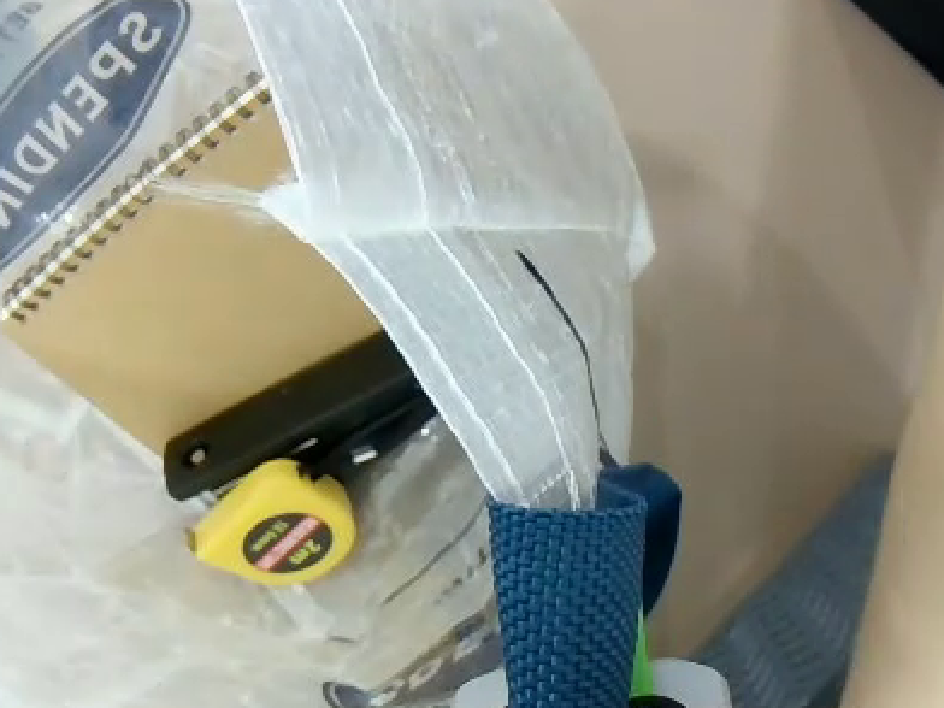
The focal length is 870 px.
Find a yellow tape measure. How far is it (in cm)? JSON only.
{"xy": [282, 531], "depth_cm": 36.9}
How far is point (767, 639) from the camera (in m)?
0.383
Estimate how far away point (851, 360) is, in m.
0.385
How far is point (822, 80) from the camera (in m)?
0.369
